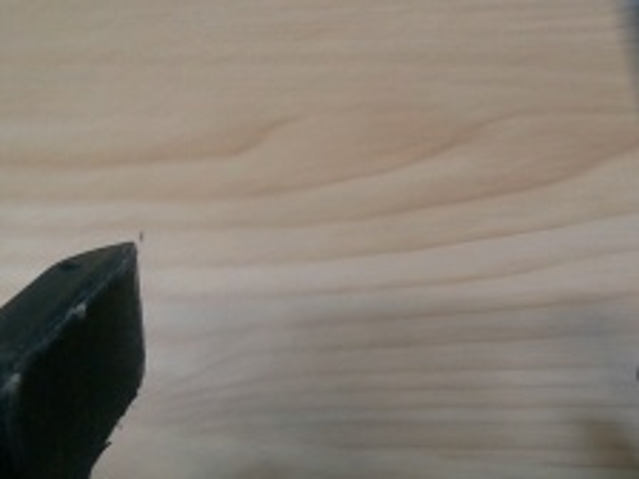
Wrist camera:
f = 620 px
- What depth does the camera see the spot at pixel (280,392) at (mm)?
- 121 millimetres from the camera.
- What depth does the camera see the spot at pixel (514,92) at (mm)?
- 160 millimetres from the camera.
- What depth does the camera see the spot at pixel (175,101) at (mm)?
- 178 millimetres from the camera.
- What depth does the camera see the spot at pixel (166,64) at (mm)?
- 189 millimetres from the camera.
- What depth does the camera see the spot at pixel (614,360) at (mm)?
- 115 millimetres from the camera.
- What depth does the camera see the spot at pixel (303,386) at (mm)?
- 121 millimetres from the camera.
